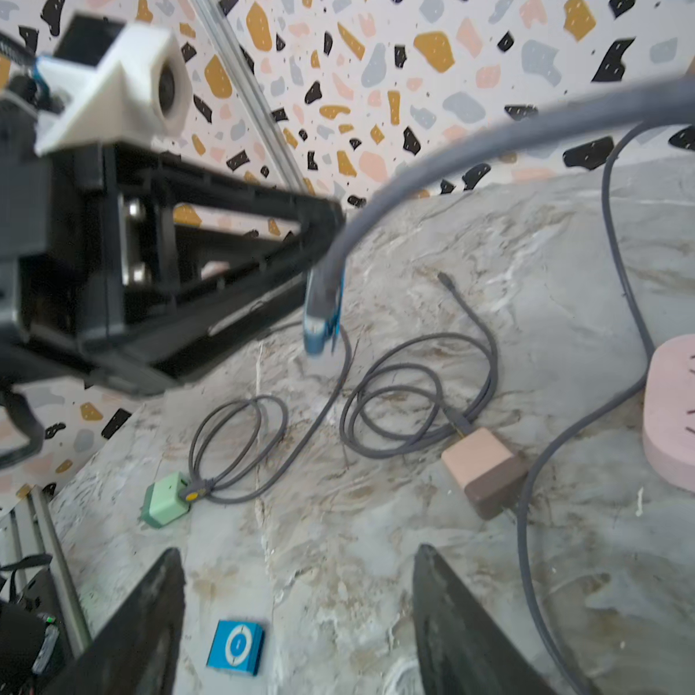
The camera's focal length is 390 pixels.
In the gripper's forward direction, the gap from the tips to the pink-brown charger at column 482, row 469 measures 13.9 cm.
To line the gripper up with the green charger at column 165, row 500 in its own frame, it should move 14.2 cm left and 23.0 cm down.
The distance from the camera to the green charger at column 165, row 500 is 40.9 cm.
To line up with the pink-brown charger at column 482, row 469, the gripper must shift right.
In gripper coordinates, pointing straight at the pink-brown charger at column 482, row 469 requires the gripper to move down.
